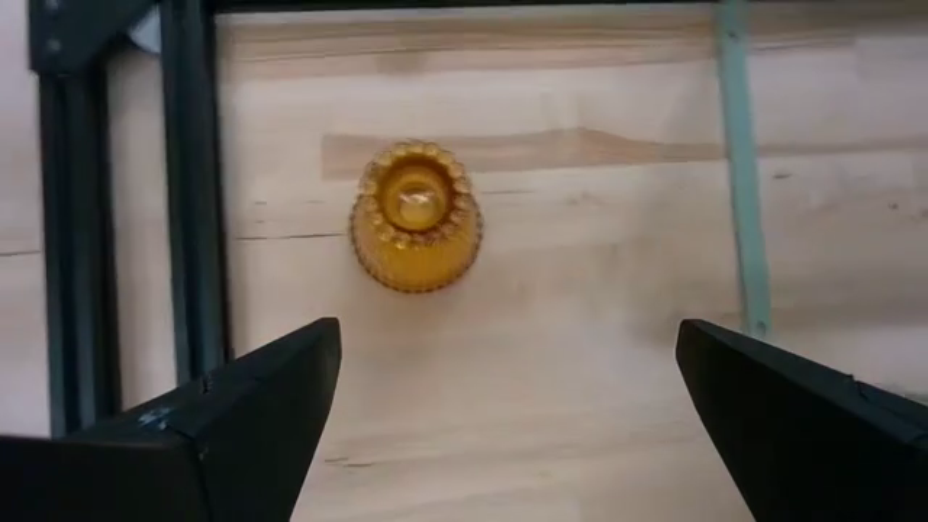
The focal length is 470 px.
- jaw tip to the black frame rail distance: 0.192 m
